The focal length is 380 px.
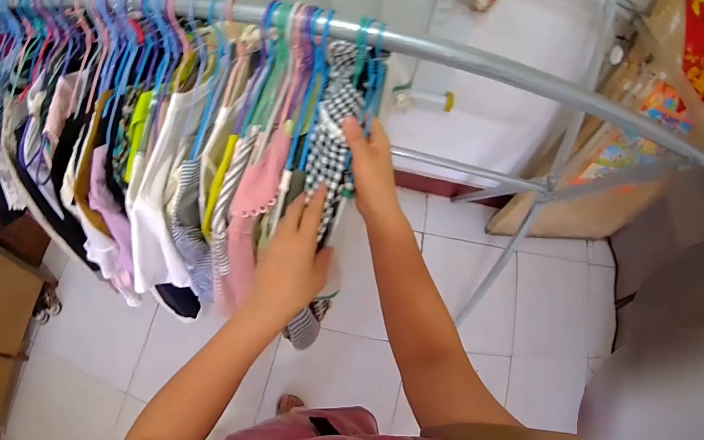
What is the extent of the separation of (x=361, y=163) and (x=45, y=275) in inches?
54.45

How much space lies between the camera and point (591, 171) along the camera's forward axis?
119.1cm

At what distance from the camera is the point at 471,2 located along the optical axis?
2.731 ft

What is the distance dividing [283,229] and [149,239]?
0.673 feet

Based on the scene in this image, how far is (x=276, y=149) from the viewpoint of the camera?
1.459 ft

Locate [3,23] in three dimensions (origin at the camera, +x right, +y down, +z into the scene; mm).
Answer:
(-601, -330, 370)

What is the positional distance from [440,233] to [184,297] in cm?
117.4

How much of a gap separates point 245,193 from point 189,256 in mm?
150

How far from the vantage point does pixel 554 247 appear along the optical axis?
5.555ft

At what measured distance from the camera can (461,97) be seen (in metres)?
1.318

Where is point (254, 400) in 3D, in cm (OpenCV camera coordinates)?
(-31.2, 66.3, 120.7)

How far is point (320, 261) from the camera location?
1.404 ft

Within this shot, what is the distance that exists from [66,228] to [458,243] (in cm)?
142.9

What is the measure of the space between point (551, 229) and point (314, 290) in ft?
5.012

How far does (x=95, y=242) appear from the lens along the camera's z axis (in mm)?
529

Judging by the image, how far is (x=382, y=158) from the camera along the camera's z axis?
44.2cm

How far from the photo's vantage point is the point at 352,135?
441mm

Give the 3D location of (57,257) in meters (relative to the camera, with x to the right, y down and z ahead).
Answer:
(-1.268, 0.220, 1.275)
